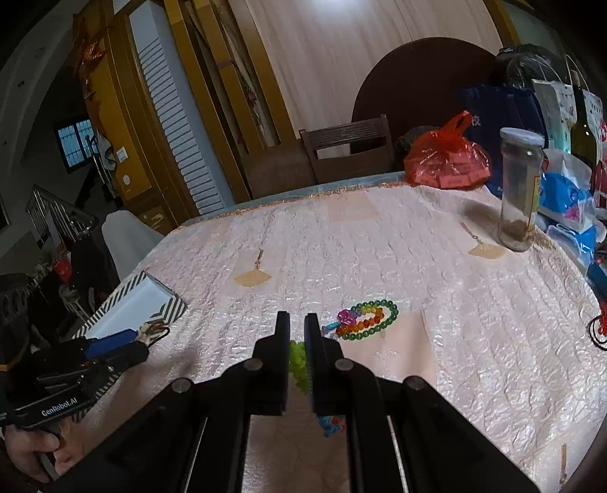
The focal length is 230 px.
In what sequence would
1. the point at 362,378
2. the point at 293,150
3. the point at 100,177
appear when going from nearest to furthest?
the point at 362,378 → the point at 293,150 → the point at 100,177

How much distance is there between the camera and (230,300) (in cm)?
35.0

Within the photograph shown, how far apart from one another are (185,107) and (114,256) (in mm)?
860

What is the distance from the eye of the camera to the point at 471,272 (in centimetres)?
24.0

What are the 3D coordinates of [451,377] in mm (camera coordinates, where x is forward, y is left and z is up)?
(155, -144, -107)

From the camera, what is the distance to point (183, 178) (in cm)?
120.9

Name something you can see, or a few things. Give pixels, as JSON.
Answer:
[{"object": "green bead strand", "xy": [298, 360]}]

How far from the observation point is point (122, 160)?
1049 millimetres

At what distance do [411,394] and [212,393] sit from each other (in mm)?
66

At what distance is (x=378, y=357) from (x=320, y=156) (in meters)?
0.96

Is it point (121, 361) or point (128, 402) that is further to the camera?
point (128, 402)

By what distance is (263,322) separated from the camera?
11.58 inches

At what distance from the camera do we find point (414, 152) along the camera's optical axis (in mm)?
473

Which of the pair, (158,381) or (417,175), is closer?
(158,381)

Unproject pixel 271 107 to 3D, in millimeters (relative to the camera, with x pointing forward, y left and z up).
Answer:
(928, 105, 721)

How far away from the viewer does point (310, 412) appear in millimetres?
178

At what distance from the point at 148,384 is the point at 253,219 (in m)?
0.47

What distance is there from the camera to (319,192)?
24.99 inches
